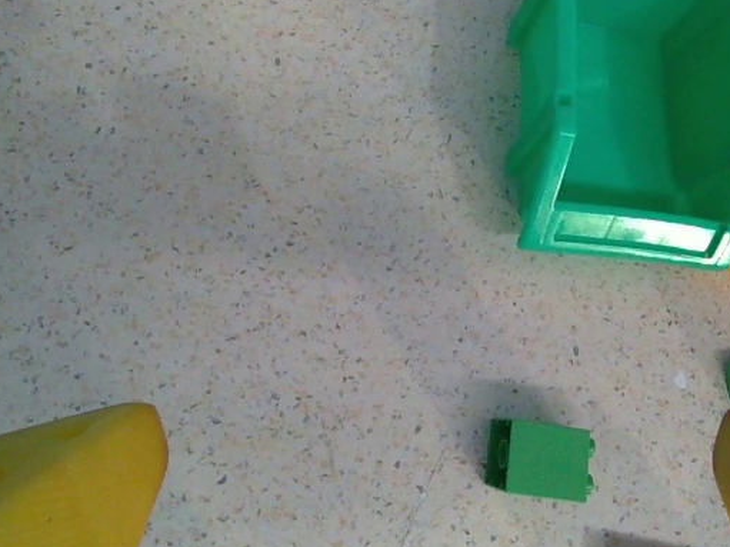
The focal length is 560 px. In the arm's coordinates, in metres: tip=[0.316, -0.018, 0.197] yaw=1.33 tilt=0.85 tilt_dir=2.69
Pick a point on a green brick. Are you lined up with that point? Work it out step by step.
Green brick: at (540, 460)
Where the gripper would land if it went straight down: (351, 437)
Offset right in the picture ≈ 0.082 m
Offset up in the picture ≈ -0.010 m
Picture right, in the arm's axes = (cos(yaw), sin(yaw)) = (cos(1.33), sin(1.33)) = (0.238, 0.971)
Picture up, in the arm's axes = (-sin(yaw), cos(yaw)) = (-0.971, 0.238)
Move = offset right × picture right + offset up × picture up = 0.082 × (0.238, 0.971) + (-0.010) × (-0.971, 0.238) = (0.029, 0.077) m
New position = tip + move = (0.316, -0.018) + (0.029, 0.077) = (0.345, 0.059) m
Distance to move = √(0.029² + 0.077²) = 0.082 m
Lined up (within 0.02 m)? 0.082 ≥ 0.02, so no
